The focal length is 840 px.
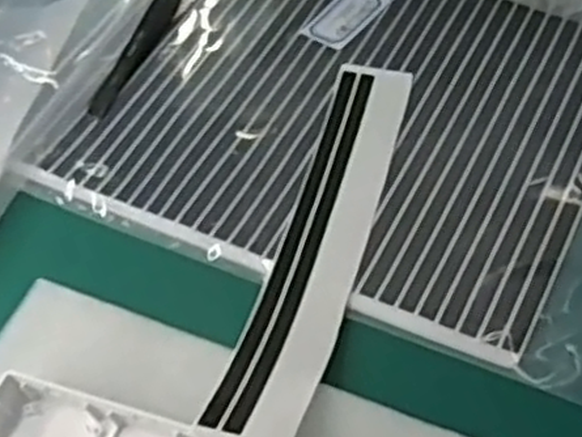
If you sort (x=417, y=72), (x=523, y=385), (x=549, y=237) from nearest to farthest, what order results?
1. (x=523, y=385)
2. (x=549, y=237)
3. (x=417, y=72)

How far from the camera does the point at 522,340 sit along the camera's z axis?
1.175ft

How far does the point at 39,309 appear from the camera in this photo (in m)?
0.395

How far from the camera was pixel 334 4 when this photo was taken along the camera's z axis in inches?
19.66

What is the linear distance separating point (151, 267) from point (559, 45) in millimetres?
245

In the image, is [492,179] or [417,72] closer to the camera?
[492,179]

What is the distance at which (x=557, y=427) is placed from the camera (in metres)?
0.329

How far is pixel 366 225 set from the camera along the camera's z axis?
15.86 inches

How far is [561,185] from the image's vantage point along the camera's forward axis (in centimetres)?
40.3

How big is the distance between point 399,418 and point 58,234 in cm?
19.5

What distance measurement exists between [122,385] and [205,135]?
0.150 m

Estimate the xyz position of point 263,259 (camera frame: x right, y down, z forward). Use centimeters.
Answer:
(-1.3, 2.0, 40.2)

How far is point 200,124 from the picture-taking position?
46.2 cm

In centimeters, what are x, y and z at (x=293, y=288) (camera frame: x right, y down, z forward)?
(0.1, 3.2, 38.5)

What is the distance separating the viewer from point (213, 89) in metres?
0.477

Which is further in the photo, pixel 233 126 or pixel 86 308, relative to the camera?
pixel 233 126

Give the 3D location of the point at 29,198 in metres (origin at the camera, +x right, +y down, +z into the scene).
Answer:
(-0.131, -0.010, 0.443)

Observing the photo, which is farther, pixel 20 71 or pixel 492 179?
pixel 20 71

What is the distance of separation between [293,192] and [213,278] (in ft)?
0.196

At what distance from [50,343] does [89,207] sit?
0.082 m

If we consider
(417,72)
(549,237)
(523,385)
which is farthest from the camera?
(417,72)

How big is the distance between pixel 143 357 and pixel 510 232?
177mm

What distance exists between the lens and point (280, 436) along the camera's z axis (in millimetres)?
327
